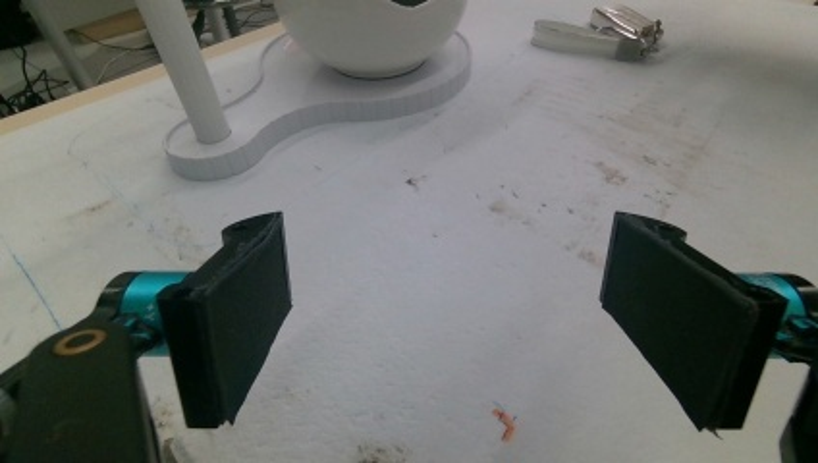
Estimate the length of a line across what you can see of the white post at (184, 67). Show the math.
Actual size ~ 1.9 cm
Edge pixels: (170, 74), (203, 60)
Size in the image = sqrt((203 - 170)**2 + (74 - 60)**2) = 36 px
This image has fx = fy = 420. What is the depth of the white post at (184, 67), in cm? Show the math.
Distance = focal length * actual size / size in the image = 420 * 1.9 / 36 = 22.2 cm
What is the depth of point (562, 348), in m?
0.170
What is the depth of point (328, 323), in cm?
17.9
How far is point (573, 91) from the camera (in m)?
0.322
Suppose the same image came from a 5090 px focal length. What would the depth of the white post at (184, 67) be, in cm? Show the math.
Distance = focal length * actual size / size in the image = 5090 * 1.9 / 36 = 268.6 cm
